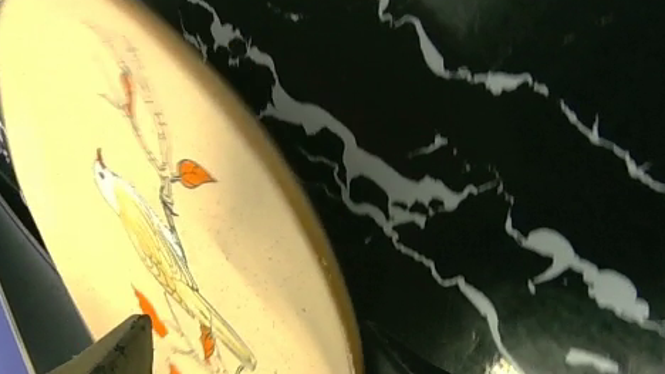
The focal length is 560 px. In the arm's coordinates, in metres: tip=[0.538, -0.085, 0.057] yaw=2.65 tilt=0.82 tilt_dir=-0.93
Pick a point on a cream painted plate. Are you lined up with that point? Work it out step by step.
Cream painted plate: at (141, 130)
Where the gripper would land if lowered straight down: (341, 269)
Gap right in the image: about -0.043 m
Gap up in the image: about 0.045 m
Image right, in the arm's axes = (cos(yaw), sin(yaw)) = (cos(2.65), sin(2.65)) = (-0.882, 0.472)
Image up, in the arm's axes = (-sin(yaw), cos(yaw)) = (-0.472, -0.882)
Move = gap right * image right + gap up * image up = -0.043 * (-0.882, 0.472) + 0.045 * (-0.472, -0.882) = (0.017, -0.060) m
Goal = tip + move = (0.538, -0.085) + (0.017, -0.060) = (0.555, -0.145) m
Distance to move = sqrt(0.017^2 + (-0.060)^2) = 0.062 m
Lined up (within 0.02 m)? 0.062 >= 0.02, so no
